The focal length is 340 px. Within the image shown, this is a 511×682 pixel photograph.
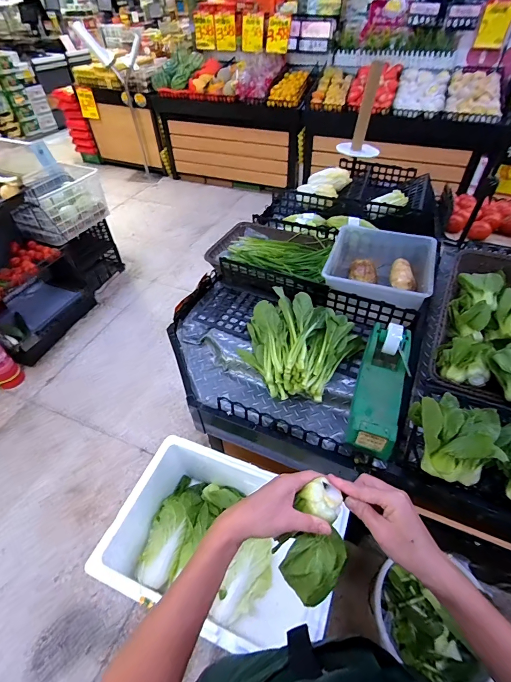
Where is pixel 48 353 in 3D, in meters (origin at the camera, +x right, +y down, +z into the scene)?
(-1.268, 0.073, 2.116)

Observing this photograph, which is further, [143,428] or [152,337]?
[152,337]

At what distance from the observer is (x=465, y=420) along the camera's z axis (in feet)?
2.098

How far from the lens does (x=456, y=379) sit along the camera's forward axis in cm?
80.5

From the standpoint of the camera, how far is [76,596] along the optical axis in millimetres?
1284

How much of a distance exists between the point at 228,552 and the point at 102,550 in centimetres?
61.2

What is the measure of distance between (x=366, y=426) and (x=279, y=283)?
52.4 cm

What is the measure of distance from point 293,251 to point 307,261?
0.157 m

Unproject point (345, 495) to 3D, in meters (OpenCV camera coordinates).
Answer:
(0.114, 0.194, 0.425)

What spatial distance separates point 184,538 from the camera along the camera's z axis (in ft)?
3.222

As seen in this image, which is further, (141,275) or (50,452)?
(141,275)

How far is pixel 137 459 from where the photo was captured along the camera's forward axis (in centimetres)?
165.5

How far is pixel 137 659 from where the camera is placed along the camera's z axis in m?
0.331

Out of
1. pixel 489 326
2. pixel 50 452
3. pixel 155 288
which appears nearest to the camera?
pixel 489 326

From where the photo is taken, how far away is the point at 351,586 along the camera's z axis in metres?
1.399

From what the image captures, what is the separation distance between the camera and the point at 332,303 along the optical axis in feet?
3.398

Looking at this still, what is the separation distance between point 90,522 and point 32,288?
169.1 centimetres

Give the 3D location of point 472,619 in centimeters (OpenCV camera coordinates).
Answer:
(22.1, 28.3, 34.1)

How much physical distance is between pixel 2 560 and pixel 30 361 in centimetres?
102.5

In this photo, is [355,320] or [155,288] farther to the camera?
[155,288]

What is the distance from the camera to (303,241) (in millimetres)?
1249

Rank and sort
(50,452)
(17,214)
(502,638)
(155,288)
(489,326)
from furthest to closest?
(155,288)
(17,214)
(50,452)
(489,326)
(502,638)

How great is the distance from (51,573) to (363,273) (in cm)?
163.3
